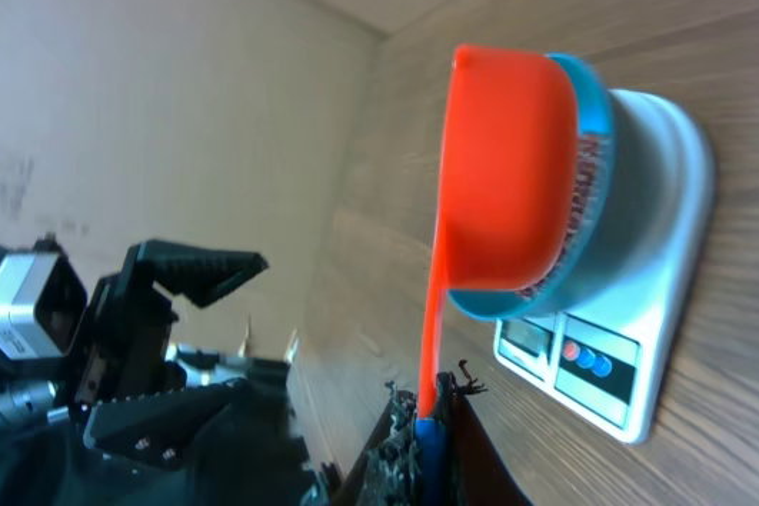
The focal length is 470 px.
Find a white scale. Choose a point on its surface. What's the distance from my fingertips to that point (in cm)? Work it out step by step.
Where the fingertips would meet: pixel (441, 417), depth ≈ 9.5 cm
White scale: pixel (586, 353), depth ≈ 30.9 cm
Ahead = object depth - fingertip depth = 30.9 - 9.5 = 21.4 cm
Right of the fingertips ≈ 9.6 cm
Down from the fingertips ≈ 3.6 cm
Distance = sqrt(ahead^2 + right^2 + down^2) = sqrt(21.4^2 + 9.6^2 + 3.6^2) = 23.7 cm
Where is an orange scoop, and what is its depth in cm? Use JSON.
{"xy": [508, 167], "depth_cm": 9.8}
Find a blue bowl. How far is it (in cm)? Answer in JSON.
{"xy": [568, 286], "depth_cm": 23.5}
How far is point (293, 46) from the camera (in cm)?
92.5
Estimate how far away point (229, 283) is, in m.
0.334
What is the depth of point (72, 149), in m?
0.827
